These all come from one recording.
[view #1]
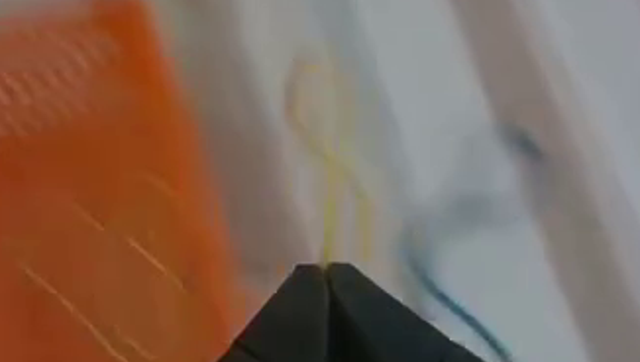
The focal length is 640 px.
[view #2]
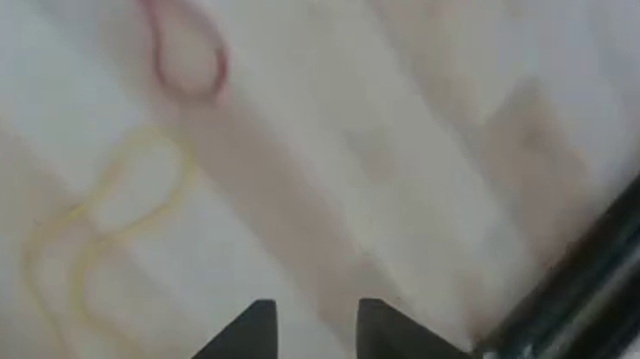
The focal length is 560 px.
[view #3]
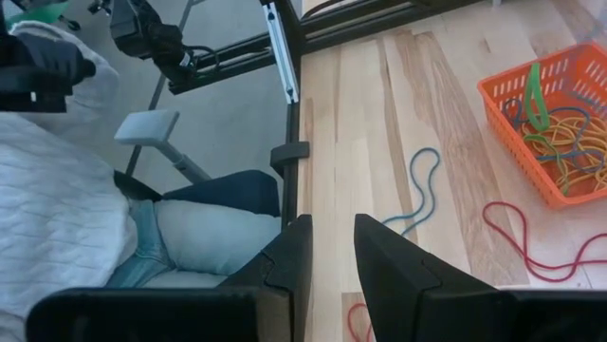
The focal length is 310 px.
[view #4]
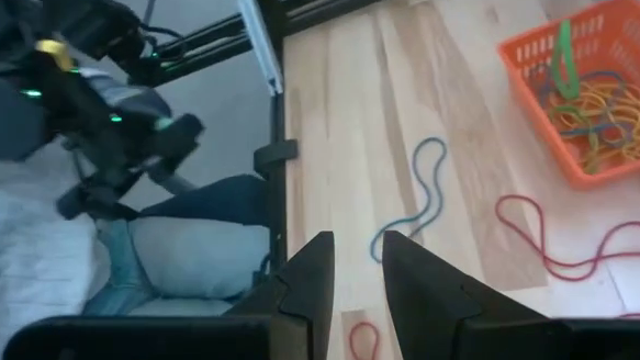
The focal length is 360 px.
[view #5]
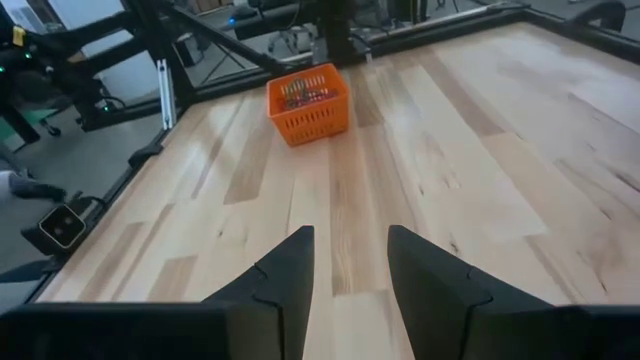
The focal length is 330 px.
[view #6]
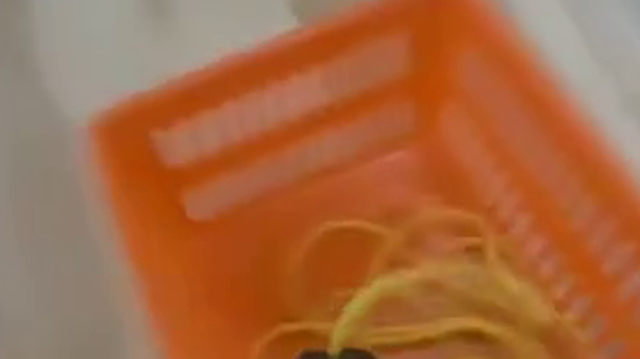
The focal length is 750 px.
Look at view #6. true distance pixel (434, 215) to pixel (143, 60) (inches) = 5.0
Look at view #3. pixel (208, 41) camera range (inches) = 92.3
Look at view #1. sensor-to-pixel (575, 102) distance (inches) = 11.8
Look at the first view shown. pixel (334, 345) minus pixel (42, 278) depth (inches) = -6.1
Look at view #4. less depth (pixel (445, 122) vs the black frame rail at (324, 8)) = pixel (445, 122)
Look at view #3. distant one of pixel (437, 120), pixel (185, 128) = pixel (185, 128)
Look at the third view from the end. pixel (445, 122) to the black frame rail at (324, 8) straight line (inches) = 10.4
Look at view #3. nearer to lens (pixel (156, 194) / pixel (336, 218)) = pixel (336, 218)
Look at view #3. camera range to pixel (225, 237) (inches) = 26.4
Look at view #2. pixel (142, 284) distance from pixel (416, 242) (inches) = 5.6
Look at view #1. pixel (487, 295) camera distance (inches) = 10.1
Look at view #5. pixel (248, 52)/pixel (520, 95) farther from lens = pixel (248, 52)
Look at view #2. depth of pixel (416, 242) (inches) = 11.6
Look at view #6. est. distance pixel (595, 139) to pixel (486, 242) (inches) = 2.2
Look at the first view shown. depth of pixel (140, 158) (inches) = 10.6
